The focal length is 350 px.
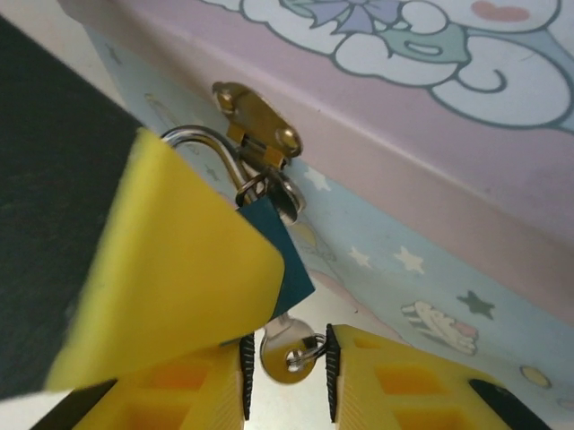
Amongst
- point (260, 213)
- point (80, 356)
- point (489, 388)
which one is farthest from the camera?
point (260, 213)

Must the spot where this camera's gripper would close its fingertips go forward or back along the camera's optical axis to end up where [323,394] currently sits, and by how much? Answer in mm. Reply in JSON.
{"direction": "forward", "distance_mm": 55}

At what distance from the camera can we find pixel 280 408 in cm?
15.1

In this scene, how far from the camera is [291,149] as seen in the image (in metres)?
0.081

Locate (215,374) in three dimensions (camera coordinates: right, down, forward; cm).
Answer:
(-1.3, 3.1, 6.6)

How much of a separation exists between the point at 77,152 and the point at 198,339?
0.106ft

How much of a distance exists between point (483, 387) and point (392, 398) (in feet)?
0.057

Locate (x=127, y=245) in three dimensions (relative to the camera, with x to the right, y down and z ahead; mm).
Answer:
(-19, 4, 43)

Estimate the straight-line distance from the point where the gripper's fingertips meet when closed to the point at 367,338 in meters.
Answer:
0.022

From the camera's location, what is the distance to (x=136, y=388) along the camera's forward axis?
61 mm

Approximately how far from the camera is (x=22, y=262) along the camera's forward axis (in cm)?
3.8

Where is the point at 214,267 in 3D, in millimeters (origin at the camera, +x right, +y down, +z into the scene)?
(-11, 9, 56)

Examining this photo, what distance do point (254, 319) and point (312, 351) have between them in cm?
3.0

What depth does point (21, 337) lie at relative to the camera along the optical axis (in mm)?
38

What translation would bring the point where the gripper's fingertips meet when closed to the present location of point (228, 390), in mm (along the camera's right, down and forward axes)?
(-11, -3, -32)

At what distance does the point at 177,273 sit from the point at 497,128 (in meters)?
0.058

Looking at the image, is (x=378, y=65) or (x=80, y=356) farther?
(x=378, y=65)

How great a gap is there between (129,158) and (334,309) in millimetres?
129

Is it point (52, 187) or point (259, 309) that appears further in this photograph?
point (259, 309)

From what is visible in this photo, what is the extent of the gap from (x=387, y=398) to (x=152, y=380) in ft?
0.139

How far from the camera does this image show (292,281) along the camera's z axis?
0.260 feet

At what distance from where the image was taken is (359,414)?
56 millimetres

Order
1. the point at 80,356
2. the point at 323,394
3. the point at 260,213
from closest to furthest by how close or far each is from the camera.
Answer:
the point at 80,356, the point at 260,213, the point at 323,394

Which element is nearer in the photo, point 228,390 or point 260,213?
point 228,390

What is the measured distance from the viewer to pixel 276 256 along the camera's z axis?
0.236ft

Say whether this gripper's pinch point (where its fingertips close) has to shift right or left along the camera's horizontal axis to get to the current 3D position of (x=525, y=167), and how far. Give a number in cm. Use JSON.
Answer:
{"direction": "right", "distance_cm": 3.7}

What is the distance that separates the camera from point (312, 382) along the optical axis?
15.1cm
